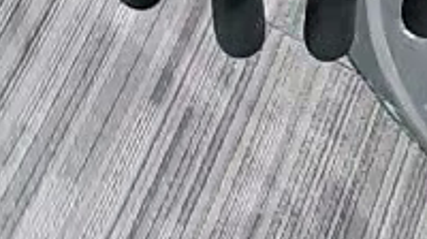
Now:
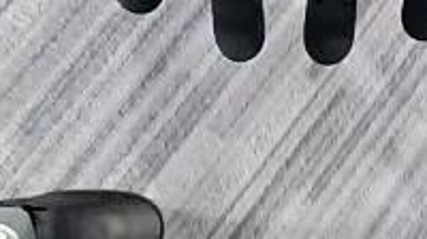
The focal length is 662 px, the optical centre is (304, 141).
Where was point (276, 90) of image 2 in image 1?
[123, 123]
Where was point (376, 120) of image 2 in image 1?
[230, 133]
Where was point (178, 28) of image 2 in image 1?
[3, 80]
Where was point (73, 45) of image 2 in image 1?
out of view
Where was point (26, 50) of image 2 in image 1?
out of view
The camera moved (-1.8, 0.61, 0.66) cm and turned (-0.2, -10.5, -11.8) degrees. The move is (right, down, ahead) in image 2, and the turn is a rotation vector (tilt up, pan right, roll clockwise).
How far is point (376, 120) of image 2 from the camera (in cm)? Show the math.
Match in image 1: (230, 133)
Lens distortion: small
Without the rotation = (230, 133) rotated by (0.2, 10.5, 11.8) degrees = (354, 128)
Shift in x = 354 - 376 = -22 px
Pixels from centre = 354 - 304 = 50 px
Depth = (focal length · move right - pixels from centre · move ahead) / shift = (662 · (-1.8) - 50 · 0.66) / (-22) = (-1191.6 - 33) / (-22) = -1224.6 / (-22) = 55.7 cm
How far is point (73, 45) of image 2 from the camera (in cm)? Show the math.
Match in image 1: out of view, so can't triangulate
Depth by eye ≈ 51.1 cm
